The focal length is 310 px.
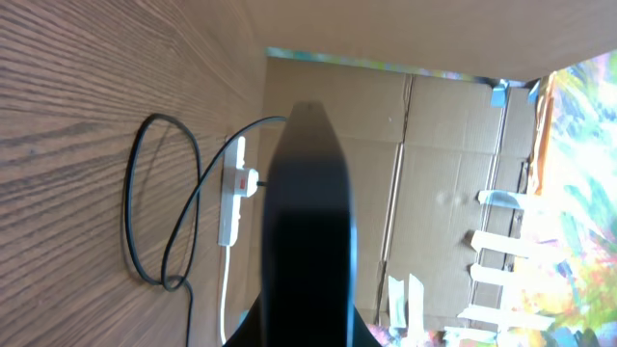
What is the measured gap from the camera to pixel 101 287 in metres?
0.237

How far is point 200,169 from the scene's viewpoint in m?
0.430

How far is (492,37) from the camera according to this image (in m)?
0.647

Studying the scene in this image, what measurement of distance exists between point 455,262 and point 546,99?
1.954 ft

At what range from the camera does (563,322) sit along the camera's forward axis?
1.073 meters

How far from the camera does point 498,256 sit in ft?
3.417

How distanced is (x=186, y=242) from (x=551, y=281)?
1.213 meters

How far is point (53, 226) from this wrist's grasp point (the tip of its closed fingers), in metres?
0.175

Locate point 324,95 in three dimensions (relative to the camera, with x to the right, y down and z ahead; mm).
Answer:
(47, -242, 968)

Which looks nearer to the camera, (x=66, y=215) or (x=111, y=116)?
(x=66, y=215)

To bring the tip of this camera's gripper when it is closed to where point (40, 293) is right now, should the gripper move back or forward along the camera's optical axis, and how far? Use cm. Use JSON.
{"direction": "forward", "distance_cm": 8.5}

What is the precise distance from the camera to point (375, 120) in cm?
97.9

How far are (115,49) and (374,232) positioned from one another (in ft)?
3.002

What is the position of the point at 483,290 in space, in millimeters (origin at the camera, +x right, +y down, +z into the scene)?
(592, 396, 1055)

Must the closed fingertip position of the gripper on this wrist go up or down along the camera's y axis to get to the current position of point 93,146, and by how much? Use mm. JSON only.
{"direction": "up", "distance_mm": 52}

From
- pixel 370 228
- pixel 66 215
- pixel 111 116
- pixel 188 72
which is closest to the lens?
pixel 66 215

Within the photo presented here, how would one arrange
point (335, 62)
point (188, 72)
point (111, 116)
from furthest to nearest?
point (335, 62) > point (188, 72) > point (111, 116)

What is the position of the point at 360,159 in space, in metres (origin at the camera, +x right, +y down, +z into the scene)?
(0.161, -0.046, 0.992)

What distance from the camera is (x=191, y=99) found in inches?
14.92

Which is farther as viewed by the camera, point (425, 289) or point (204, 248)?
point (425, 289)

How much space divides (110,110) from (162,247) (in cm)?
17.1

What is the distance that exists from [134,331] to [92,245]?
4.94 inches

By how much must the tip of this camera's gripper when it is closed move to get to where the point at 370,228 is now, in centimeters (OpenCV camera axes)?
(20.1, 14.4, 92.3)

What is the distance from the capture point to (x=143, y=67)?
0.264m

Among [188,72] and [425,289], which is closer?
[188,72]

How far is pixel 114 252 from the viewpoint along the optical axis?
25.0 centimetres

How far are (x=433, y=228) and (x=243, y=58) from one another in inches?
30.99
